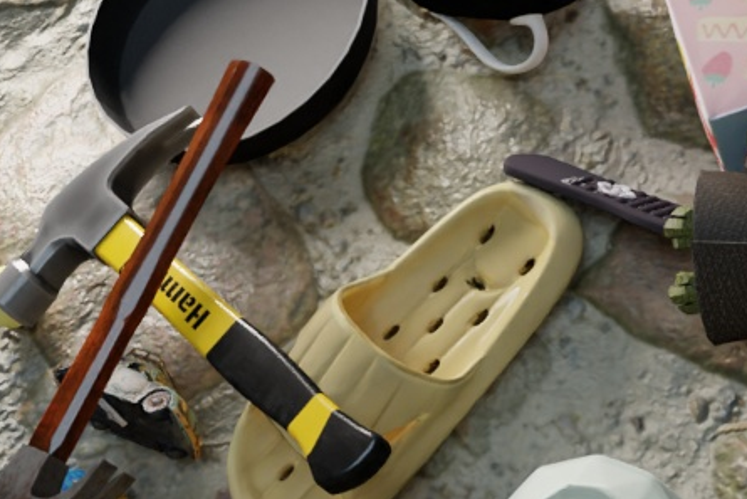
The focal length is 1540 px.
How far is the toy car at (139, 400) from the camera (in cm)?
92.3
